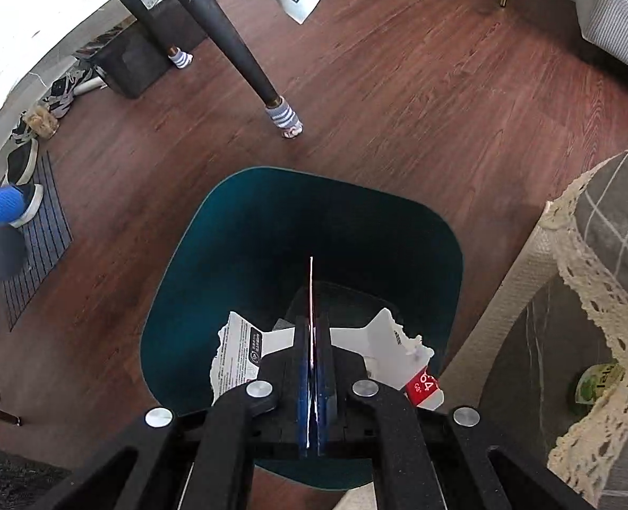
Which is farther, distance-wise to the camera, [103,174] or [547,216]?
[103,174]

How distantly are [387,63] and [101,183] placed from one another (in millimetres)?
809

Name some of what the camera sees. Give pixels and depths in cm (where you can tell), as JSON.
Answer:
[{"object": "dark table leg", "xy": [233, 36], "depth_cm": 41.4}, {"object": "green bottle", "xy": [599, 386]}, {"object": "torn white paper wrapper", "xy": [241, 357]}, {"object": "red-brown wooden floor", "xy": [419, 94], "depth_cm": 63.1}]

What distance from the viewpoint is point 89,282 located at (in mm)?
631

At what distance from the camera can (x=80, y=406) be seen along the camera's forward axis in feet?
1.740

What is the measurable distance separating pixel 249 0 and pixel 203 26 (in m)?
0.864

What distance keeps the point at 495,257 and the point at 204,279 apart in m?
0.449

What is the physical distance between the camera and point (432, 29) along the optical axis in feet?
2.341

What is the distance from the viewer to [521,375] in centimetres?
30.3

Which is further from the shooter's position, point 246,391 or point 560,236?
point 560,236

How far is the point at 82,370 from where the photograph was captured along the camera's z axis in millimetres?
559

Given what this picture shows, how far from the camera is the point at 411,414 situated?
6.9cm

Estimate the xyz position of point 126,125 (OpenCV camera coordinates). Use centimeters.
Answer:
(-56.3, -38.1, 80.2)

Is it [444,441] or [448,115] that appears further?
[448,115]

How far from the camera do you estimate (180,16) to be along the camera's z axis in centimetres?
73.9

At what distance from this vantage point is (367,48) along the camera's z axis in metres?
0.718

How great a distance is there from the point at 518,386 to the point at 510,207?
1.108 ft

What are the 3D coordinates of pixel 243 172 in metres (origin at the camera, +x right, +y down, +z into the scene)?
(-0.062, -0.071, 0.274)
